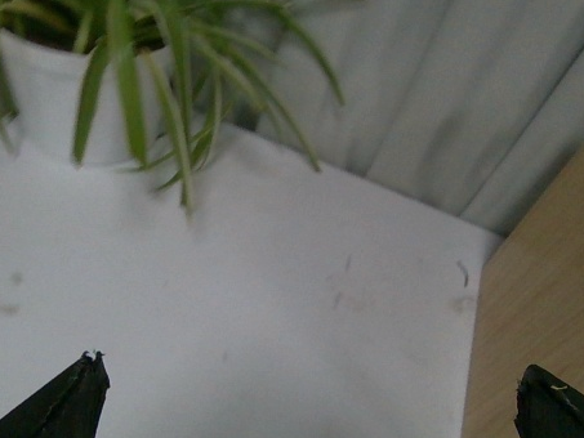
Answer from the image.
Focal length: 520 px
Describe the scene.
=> A plant with long, narrow green leaves sits in a white pot at the upper left of a white surface with a few marks on it. Behind it is a pale grey curtain-like backdrop, and a light wooden surface runs along the right side. Dark gripper tips show at the two lower corners, with nothing between them.
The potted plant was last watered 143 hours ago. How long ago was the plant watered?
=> The plant was last watered 143 hours ago.
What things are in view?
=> Potted plant, white surface, grey curtain-like backdrop, wooden surface, dark gripper tips
What's farther from the viewpoint: the potted plant at 103,52 or the spot at 103,168? Answer in a sentence.
=> As for the potted plant at 103,52 and the spot at 103,168, the farther away is the spot at 103,168.
what is distance of the spot at 467,168 to the camera
Report lengths in centimetres. Answer in a sentence.
=> The distance between the lens and the spot at 467,168 is 56.1 cm.
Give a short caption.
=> A leafy green plant in a white pot stands on a marked white surface, seen between two dark gripper tips.
